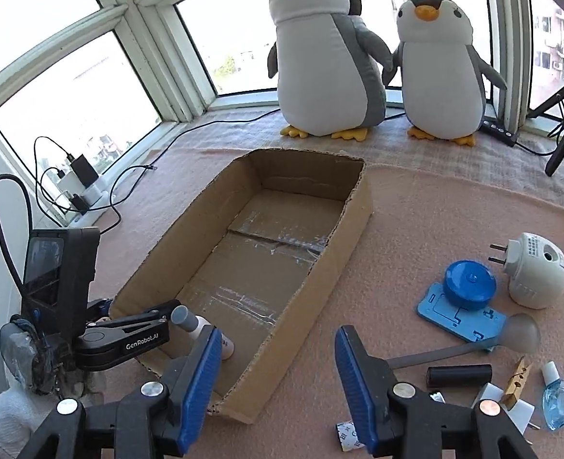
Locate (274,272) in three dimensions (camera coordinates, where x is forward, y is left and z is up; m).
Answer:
(0.298, 0.007, -0.043)

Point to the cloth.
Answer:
(420, 210)

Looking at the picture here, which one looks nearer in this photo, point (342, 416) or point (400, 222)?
point (342, 416)

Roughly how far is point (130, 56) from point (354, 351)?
792mm

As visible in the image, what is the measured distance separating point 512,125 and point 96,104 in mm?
827

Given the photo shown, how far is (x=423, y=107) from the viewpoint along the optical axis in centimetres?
35.8

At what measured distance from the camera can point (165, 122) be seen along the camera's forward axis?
726 millimetres

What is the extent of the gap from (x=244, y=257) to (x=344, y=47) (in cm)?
31.5

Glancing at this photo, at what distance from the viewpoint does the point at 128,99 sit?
63.0cm

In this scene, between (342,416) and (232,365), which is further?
(232,365)

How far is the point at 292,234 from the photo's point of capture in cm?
32.4

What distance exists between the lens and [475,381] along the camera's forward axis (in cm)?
16.3

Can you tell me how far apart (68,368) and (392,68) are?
486 millimetres

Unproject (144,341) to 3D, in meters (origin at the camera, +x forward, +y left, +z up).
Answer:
(0.203, 0.107, -0.085)

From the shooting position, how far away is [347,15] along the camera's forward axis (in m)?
0.334

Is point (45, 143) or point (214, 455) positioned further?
point (45, 143)

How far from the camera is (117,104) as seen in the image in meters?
0.608

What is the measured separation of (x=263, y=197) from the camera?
1.269 feet
